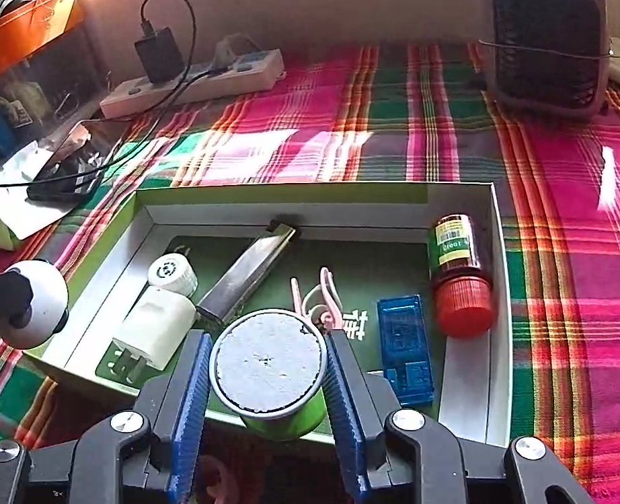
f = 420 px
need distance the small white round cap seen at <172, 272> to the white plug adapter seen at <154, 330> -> 4 cm
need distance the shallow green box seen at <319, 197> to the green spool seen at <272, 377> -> 16 cm
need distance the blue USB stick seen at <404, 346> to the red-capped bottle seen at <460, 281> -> 4 cm
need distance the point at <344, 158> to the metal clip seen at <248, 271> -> 13 cm
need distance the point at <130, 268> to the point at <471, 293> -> 22 cm
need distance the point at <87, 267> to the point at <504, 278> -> 24 cm
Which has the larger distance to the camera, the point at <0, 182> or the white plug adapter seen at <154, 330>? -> The point at <0, 182>
